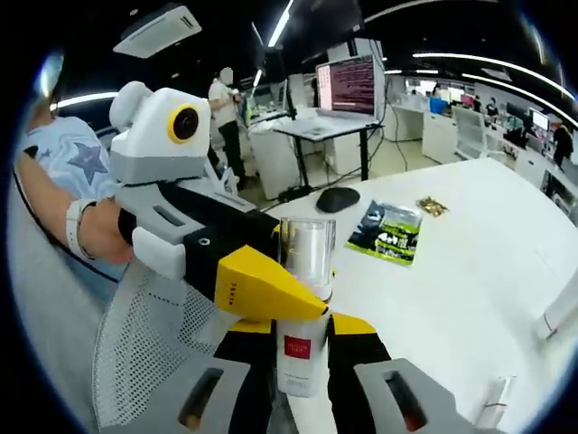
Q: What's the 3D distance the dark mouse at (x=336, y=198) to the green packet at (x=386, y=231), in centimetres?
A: 13
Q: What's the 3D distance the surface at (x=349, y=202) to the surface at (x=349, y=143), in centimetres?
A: 165
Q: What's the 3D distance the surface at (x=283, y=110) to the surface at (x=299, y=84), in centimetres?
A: 383
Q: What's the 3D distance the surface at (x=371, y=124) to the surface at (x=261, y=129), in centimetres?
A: 120
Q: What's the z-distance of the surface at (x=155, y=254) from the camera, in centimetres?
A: 7
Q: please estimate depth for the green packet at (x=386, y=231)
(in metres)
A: 0.31
